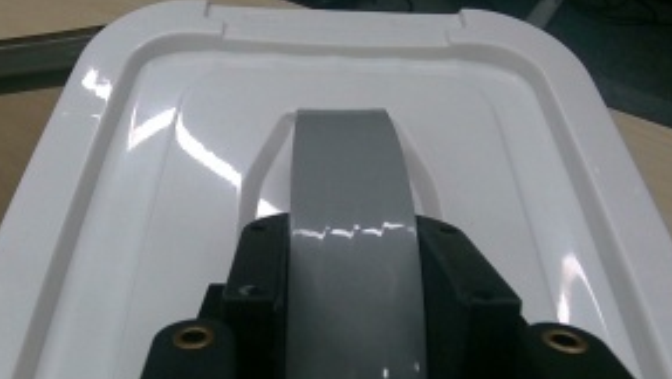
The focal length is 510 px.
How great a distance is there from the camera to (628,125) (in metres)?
0.441

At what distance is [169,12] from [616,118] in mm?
395

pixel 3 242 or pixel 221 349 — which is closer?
pixel 221 349

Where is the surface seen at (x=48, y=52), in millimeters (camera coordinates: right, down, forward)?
(-150, -71, 257)

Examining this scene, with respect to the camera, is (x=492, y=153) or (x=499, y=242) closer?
(x=499, y=242)

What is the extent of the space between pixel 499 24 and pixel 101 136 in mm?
143

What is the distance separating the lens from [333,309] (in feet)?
0.276

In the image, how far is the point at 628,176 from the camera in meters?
0.149

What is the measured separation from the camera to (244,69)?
175 millimetres

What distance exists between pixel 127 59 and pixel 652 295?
159 mm

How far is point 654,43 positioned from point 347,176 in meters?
2.139

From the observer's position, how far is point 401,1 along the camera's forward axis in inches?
74.80

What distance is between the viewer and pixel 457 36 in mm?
186

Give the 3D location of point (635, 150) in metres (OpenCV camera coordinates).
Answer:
(0.234, -0.030, 0.419)

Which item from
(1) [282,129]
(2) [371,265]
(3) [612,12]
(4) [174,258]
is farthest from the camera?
(3) [612,12]

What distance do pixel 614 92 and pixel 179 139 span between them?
1.786 m

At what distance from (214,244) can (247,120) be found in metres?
0.050

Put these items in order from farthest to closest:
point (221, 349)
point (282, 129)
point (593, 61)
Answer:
point (593, 61), point (282, 129), point (221, 349)

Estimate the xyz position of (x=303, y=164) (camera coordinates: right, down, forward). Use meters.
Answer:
(-0.007, -0.005, 0.104)

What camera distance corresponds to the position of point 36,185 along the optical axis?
0.403 ft

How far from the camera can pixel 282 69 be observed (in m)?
0.177

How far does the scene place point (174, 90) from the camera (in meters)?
0.168

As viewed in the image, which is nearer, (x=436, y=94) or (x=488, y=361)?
(x=488, y=361)
